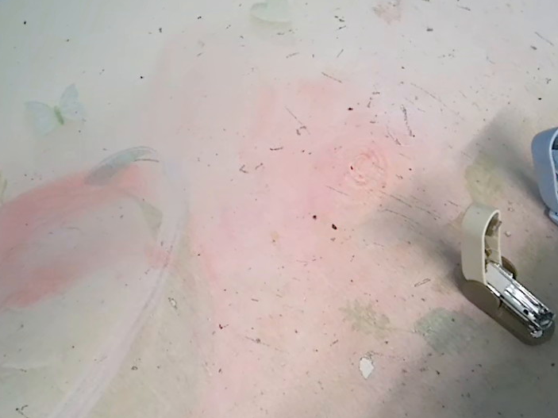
In this image, the depth of the table at (264, 100) is roughly 0.430m.
Out of pixel (449, 68) and pixel (381, 220), closest to the camera is pixel (381, 220).
The cream stapler at (502, 274) lies at a distance from the table at (264, 100) of about 0.214m.
Checking pixel (21, 416) against pixel (548, 169), the one with less depth is pixel (21, 416).
